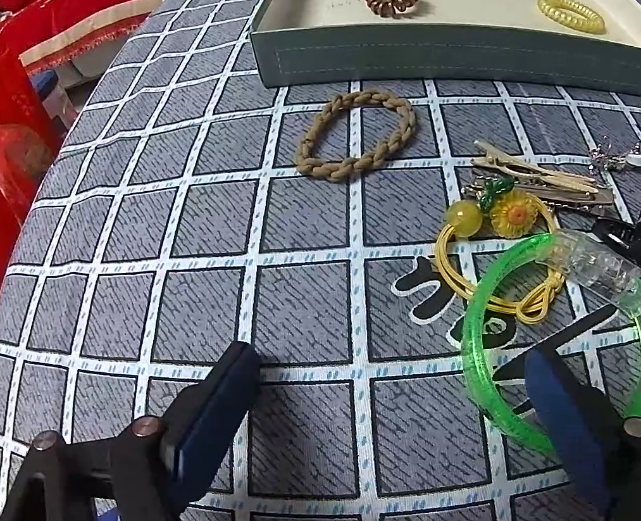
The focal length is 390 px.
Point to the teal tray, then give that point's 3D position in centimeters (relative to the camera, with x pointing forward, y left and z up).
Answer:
(476, 62), at (17.3, -7.8, 10.4)

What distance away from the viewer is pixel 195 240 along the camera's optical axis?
155 mm

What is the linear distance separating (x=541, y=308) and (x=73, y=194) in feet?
0.76

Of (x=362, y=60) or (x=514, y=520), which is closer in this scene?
(x=514, y=520)

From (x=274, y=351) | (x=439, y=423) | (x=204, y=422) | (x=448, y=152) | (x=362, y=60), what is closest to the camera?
(x=204, y=422)

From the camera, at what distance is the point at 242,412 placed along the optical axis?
0.10 m

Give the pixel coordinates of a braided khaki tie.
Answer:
(355, 135)

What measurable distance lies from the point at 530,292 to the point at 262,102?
0.16 meters

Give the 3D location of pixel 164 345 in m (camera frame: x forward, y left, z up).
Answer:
(0.133, 0.058, -0.031)

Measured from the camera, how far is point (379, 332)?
0.12 metres

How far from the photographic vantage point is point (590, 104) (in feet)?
0.54

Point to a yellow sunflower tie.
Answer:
(501, 214)

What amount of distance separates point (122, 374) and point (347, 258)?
97 millimetres

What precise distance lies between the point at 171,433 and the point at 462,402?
0.08 metres

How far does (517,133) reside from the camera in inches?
6.32

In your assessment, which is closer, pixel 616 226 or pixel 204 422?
pixel 204 422

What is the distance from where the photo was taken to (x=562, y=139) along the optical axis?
155mm

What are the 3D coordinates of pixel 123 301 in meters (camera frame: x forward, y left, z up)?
(0.146, 0.082, -0.017)

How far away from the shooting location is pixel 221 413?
0.299 ft

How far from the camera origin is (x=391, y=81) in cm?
18.9
